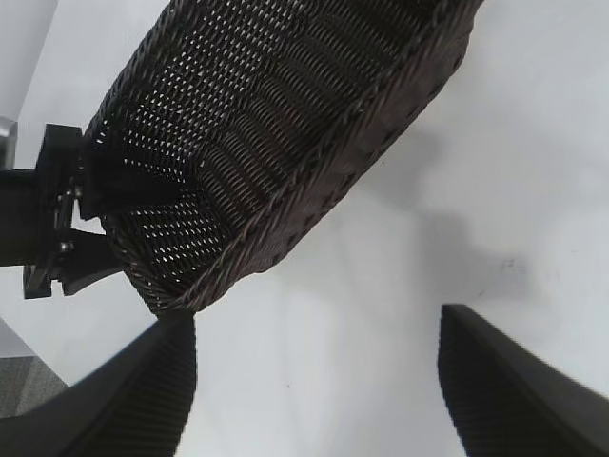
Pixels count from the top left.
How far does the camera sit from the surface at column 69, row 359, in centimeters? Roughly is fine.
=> roughly 49 cm
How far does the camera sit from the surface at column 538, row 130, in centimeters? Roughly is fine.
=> roughly 30 cm
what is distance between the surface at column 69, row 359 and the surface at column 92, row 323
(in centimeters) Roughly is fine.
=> roughly 4 cm
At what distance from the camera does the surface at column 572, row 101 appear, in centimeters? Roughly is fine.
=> roughly 30 cm
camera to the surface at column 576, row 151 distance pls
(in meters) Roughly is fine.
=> roughly 0.29 m
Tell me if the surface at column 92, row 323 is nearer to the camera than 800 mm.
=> yes
